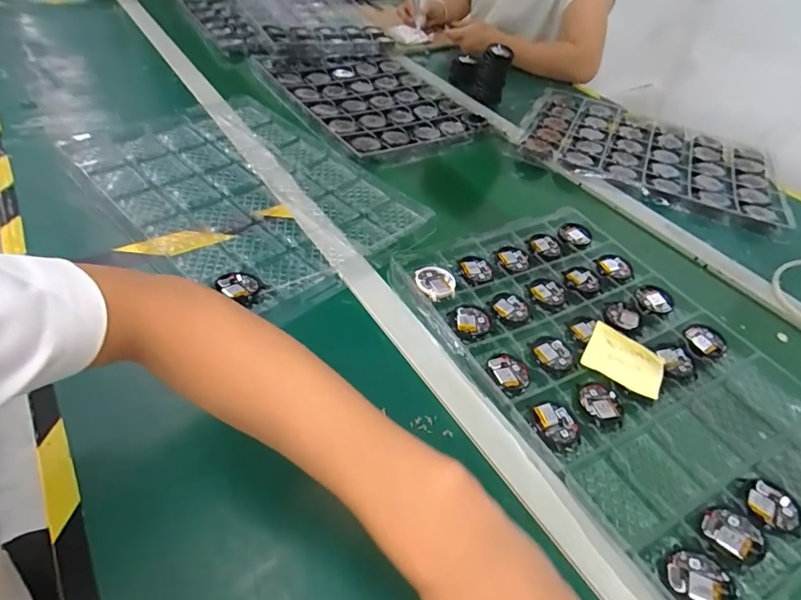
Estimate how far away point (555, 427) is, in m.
0.41
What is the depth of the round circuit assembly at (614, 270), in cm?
59.2
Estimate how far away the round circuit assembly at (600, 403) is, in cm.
44.6
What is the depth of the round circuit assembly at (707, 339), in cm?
51.6
